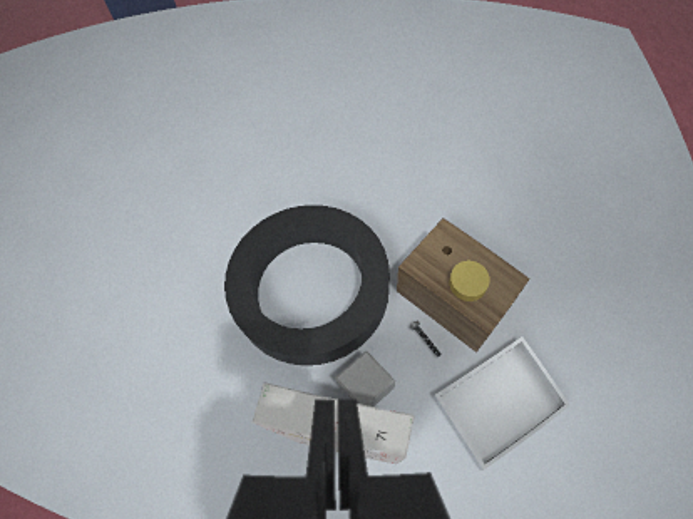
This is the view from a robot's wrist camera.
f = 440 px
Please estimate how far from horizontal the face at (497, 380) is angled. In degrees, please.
~0°.

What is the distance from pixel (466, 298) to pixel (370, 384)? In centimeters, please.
~7.6 centimetres.

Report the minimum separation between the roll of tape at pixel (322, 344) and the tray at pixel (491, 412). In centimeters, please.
~5.8 centimetres.

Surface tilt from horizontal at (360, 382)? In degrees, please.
~0°.

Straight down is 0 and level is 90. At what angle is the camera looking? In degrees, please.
~28°.

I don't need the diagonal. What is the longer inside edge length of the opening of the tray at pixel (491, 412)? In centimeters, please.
~6.6 centimetres.

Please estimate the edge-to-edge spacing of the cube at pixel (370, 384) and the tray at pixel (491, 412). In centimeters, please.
~2.6 centimetres.

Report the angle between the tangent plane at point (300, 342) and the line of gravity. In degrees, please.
~90°.

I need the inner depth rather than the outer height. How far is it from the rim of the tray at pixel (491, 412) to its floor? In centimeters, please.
~0.8 centimetres.

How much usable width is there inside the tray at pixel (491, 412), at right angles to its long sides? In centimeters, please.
~5.1 centimetres.

